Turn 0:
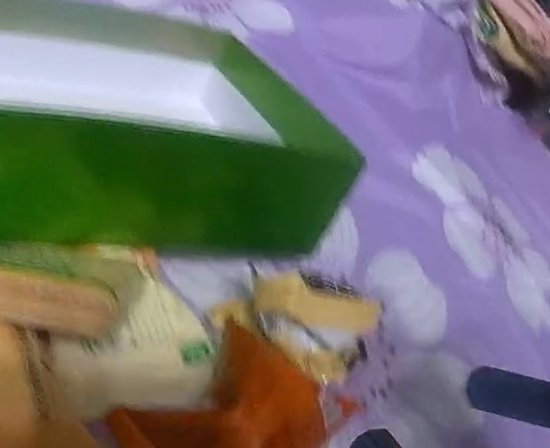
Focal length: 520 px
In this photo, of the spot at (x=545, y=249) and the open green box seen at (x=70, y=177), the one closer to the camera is the open green box seen at (x=70, y=177).
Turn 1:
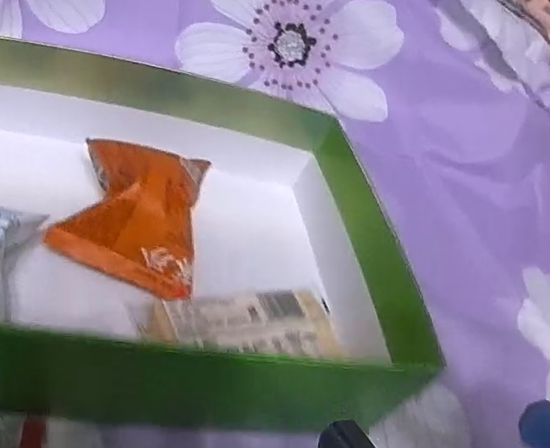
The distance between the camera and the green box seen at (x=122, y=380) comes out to 0.181 m.
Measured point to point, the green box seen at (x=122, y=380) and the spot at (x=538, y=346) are 0.384 m apart.
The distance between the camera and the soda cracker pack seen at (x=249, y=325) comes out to 0.266 m.
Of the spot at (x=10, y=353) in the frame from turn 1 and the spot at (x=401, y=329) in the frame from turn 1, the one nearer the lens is the spot at (x=10, y=353) in the frame from turn 1.
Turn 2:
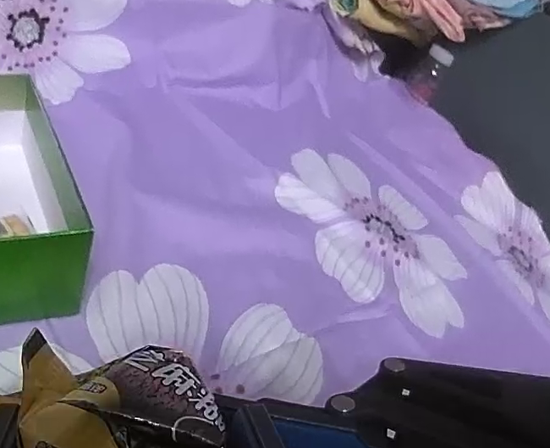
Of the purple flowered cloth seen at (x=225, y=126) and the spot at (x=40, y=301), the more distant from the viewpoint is the purple flowered cloth seen at (x=225, y=126).
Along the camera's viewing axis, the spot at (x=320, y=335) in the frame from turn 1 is 0.286 m out.
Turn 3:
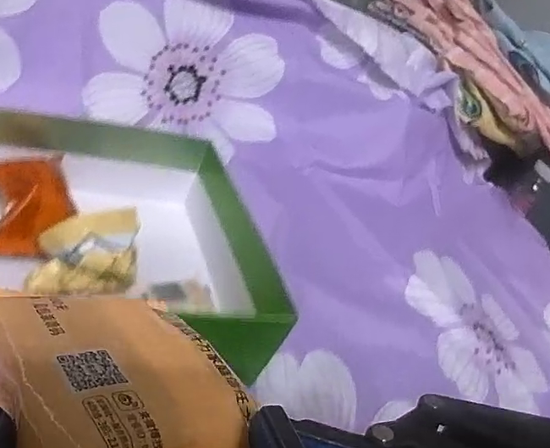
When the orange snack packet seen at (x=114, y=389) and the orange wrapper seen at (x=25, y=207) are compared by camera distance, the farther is the orange wrapper.
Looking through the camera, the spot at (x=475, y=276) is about 0.671 m away.
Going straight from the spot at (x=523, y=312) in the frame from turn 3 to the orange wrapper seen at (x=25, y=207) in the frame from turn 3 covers 0.640 m.
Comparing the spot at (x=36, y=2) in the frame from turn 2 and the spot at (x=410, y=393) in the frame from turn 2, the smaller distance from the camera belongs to the spot at (x=410, y=393) in the frame from turn 2.
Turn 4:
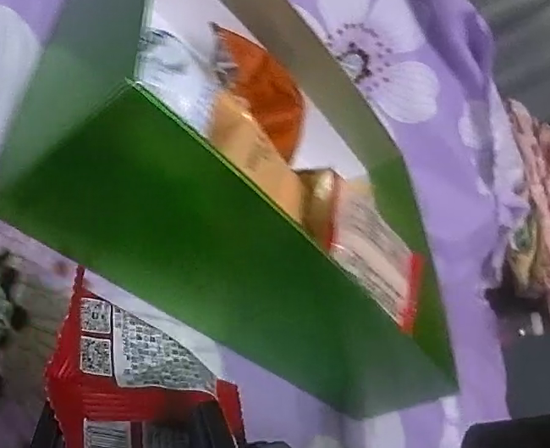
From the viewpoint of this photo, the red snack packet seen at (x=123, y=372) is 0.118 m away.
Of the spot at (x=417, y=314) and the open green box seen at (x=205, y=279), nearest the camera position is the open green box seen at (x=205, y=279).
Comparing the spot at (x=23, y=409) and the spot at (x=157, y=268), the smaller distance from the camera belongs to the spot at (x=23, y=409).
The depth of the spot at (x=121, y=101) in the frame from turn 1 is 0.319 m.
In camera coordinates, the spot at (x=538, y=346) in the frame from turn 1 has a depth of 0.419 m.
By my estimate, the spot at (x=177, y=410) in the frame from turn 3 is 0.110 m from the camera.
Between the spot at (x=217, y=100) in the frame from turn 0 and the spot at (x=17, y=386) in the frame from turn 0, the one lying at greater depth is the spot at (x=217, y=100) in the frame from turn 0.
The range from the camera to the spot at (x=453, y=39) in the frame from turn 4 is 0.581 m.
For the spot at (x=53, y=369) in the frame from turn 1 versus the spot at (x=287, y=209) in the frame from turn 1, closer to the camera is the spot at (x=53, y=369) in the frame from turn 1.
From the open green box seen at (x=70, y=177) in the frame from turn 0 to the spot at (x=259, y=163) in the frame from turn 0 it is 0.091 m.
